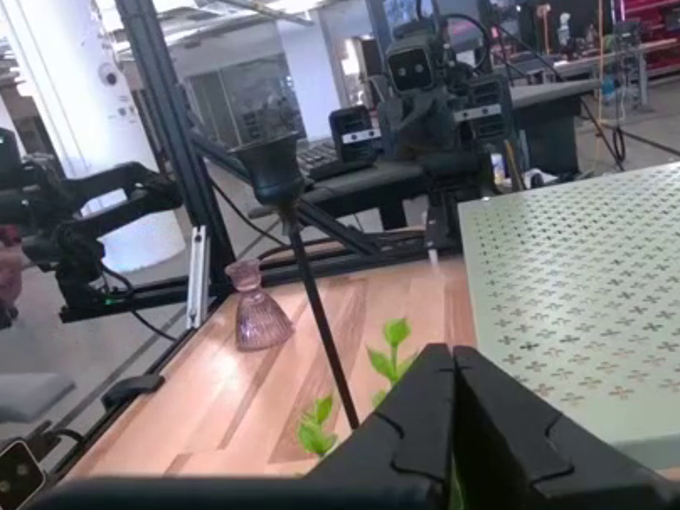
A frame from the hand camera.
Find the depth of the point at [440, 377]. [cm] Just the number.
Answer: 8.6
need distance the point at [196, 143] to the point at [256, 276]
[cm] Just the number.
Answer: 25.1
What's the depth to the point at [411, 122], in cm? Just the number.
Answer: 54.2
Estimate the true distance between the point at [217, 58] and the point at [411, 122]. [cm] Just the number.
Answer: 416.9
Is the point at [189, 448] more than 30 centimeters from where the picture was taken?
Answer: Yes.
